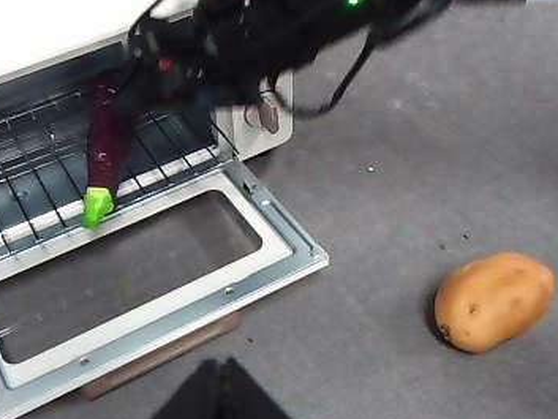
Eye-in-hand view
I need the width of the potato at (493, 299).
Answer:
6.1 cm.
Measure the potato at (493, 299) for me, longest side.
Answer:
9.1 cm.
